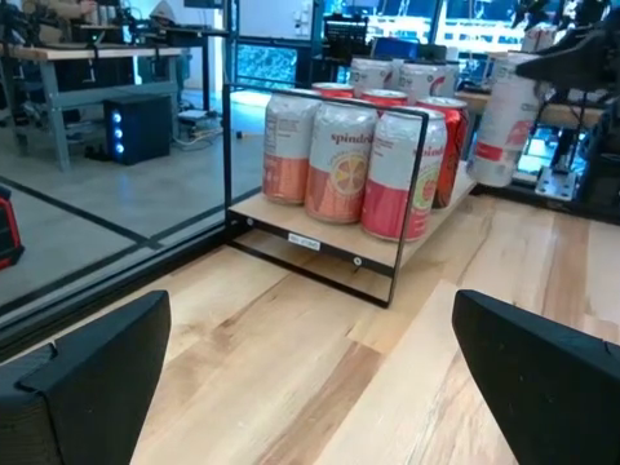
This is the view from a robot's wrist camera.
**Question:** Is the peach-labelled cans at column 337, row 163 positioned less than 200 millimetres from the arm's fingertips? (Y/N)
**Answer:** N

